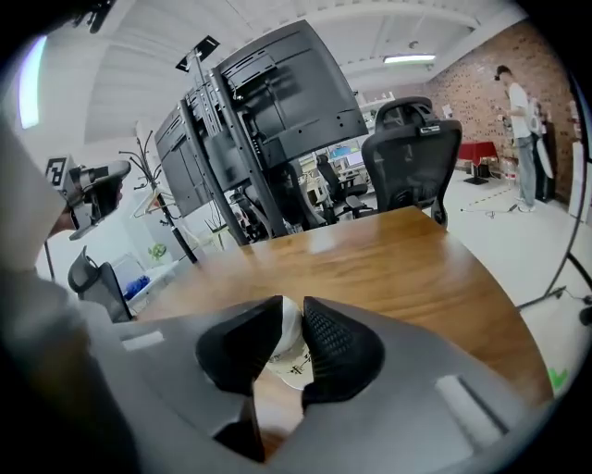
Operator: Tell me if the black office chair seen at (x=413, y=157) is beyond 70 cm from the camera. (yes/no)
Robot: no
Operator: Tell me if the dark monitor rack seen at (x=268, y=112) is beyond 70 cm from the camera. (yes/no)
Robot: no
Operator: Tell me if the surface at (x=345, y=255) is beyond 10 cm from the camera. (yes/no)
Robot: yes
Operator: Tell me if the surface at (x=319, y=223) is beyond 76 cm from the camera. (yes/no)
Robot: yes
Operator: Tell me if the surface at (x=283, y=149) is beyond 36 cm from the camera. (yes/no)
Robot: yes
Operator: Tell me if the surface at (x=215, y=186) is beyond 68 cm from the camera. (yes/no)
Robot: no
